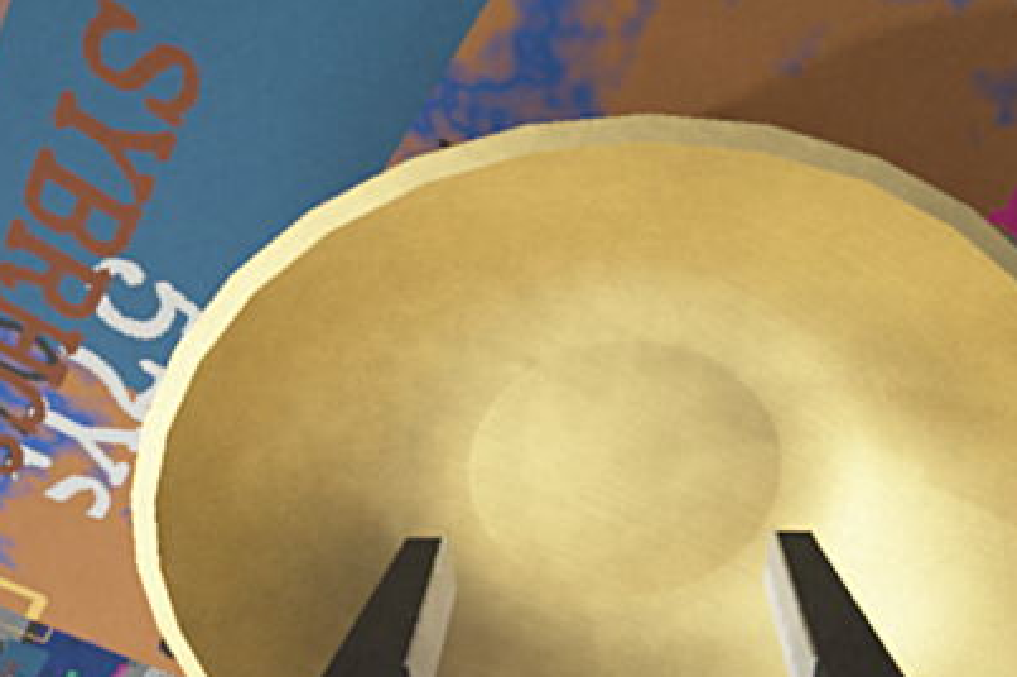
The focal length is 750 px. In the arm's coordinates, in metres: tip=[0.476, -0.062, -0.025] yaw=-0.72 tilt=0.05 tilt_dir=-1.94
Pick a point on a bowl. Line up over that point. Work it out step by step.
Bowl: pixel (629, 468)
Where the gripper would land: (605, 443)
Error right in the image: about 0.005 m
Error up in the image: about -0.006 m
Image right, in the arm's axes = (cos(yaw), sin(yaw)) = (cos(-0.72), sin(-0.72)) = (0.752, -0.659)
Image up, in the arm's axes = (-sin(yaw), cos(yaw)) = (0.659, 0.752)
Move = error right * image right + error up * image up = 0.005 * (0.752, -0.659) + (-0.006) * (0.659, 0.752) = (0.000, -0.008) m
Target = tip + move = (0.476, -0.062) + (0.000, -0.008) = (0.476, -0.070) m
Distance to move = sqrt(0.000^2 + (-0.008)^2) = 0.008 m
Lined up already (within 0.02 m)? 0.008 < 0.02, so yes
